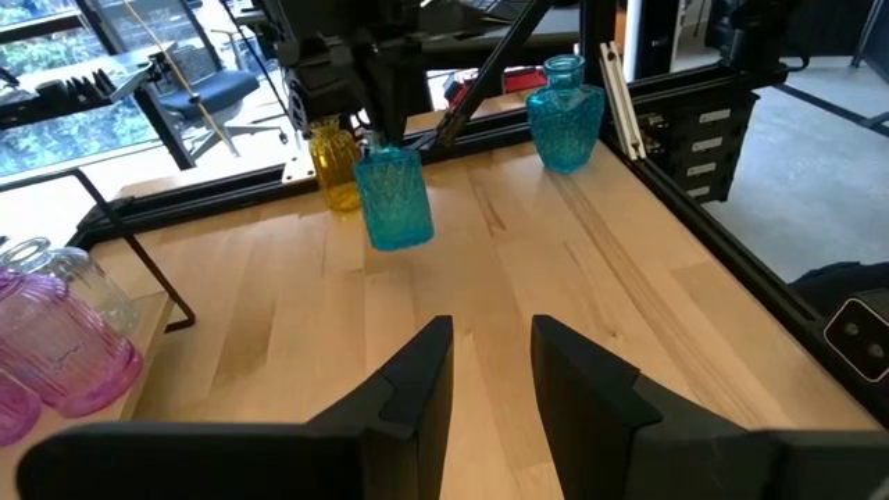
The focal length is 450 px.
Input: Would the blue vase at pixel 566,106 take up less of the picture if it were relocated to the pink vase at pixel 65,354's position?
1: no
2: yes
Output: 1
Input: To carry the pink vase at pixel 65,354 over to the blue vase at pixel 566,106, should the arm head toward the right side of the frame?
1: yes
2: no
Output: 1
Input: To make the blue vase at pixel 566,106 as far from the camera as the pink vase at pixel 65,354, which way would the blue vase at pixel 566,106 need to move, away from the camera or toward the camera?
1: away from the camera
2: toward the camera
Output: 2
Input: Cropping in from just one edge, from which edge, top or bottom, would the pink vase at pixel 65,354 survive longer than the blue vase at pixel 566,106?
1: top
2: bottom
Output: 1
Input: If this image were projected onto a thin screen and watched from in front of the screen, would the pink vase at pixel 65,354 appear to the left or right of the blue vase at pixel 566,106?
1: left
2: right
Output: 1
